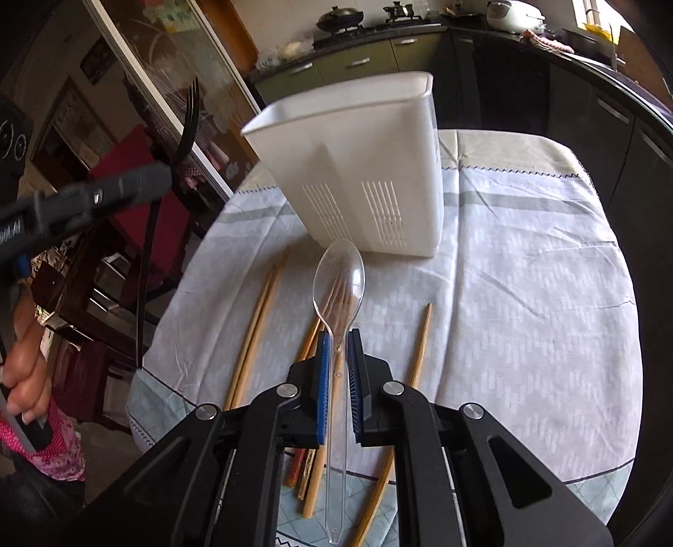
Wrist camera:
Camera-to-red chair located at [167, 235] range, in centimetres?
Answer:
98.8 centimeters
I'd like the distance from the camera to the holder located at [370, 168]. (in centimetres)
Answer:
16.6 centimeters
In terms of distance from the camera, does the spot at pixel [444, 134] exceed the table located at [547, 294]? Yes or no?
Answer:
yes
